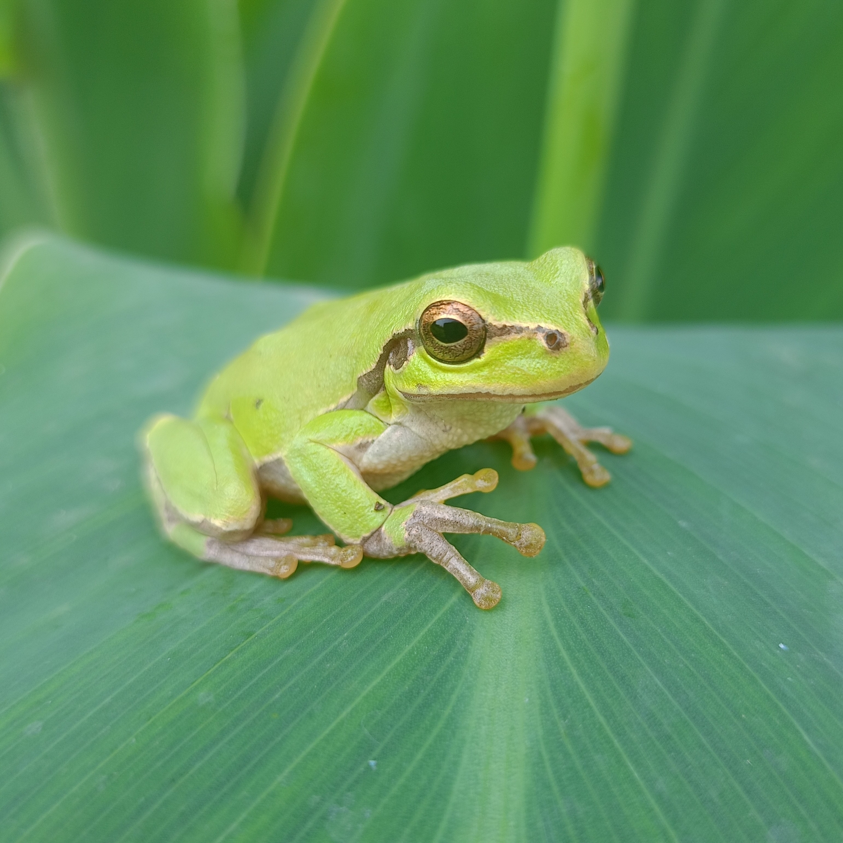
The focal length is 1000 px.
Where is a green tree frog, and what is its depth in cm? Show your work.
Position in the image: (384, 416)
Edges: (159, 514), (600, 329)
Apparent size = sqrt((600 - 159)^2 + (514 - 329)^2) = 478 px
Physical size ≈ 3.7 cm
Depth = focal length * physical size / apparent size = 1000 * 3.7 / 478 = 7.7 cm
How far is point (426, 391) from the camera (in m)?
0.073
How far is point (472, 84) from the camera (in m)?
0.110
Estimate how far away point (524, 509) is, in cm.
7.2
